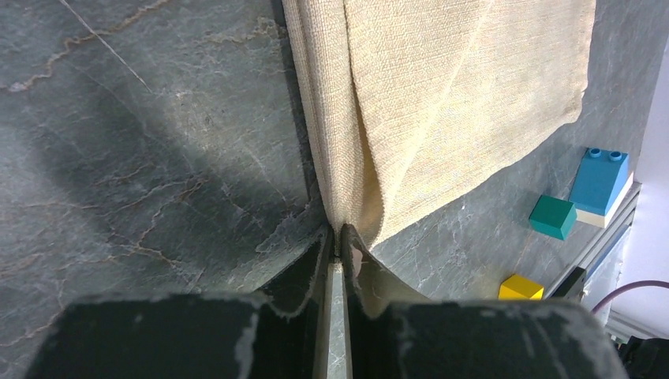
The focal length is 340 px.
### In the actual world, the spot at pixel [358, 128] is how far from the spot at pixel [457, 270]? Roughly is fine.
15 centimetres

### how much behind the spot at pixel [63, 260] is the spot at pixel [645, 328]
Roughly is fine.
50 centimetres

### depth of the spot at pixel [54, 99]
Roughly is fine.
8 centimetres

### Tell me if the spot at pixel [550, 129] is farther away than the spot at pixel [358, 128]. Return a boolean.
True

### How far is the spot at pixel [363, 222] from me, looking through this camera? Roughly is fine.
16 centimetres

### distance the spot at pixel [363, 222] and the spot at pixel [54, 99]
Roughly is fine.
12 centimetres

### what is distance of the spot at pixel [457, 270] to the camera
Roughly is fine.
24 centimetres

### Using depth, how far is the spot at pixel [63, 260] from the spot at pixel [645, 328]? Roughly is fine.
82 centimetres

